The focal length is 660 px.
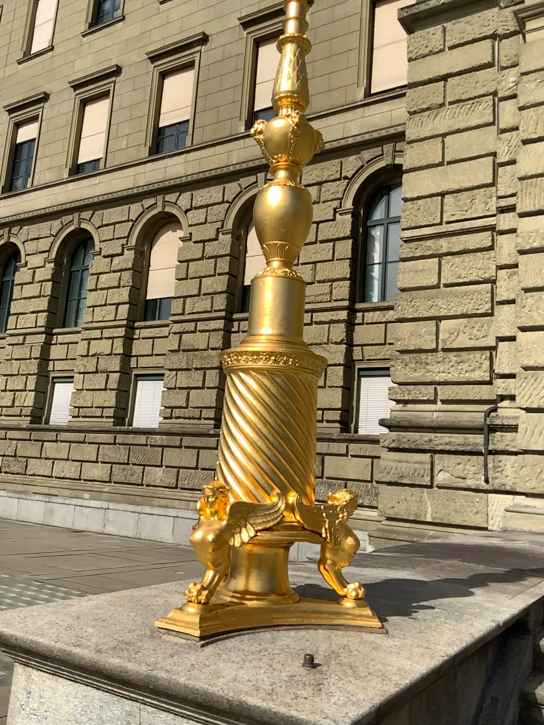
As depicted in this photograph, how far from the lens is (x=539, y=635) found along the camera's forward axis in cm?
336

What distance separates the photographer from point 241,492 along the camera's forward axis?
2.37 metres

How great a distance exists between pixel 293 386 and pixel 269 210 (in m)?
0.74

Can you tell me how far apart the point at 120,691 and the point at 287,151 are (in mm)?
2058

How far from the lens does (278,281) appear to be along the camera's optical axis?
2605 millimetres

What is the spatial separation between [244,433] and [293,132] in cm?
127

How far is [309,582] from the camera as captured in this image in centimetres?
255

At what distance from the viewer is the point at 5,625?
2235 millimetres

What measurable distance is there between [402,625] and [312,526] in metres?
0.49

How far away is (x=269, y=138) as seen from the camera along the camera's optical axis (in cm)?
274

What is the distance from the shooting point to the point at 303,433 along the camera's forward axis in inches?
97.5

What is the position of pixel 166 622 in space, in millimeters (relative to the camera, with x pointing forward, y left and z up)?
(2152, 339, -839)

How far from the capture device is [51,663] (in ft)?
6.89

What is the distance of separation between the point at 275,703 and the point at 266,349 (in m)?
1.24

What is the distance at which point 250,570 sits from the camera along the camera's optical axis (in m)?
2.36

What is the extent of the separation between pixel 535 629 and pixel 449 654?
5.02 ft

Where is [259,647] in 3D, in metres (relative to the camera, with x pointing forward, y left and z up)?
(2.03, 0.04, -0.86)

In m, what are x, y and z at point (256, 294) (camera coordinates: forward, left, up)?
(2.63, 0.06, 0.27)
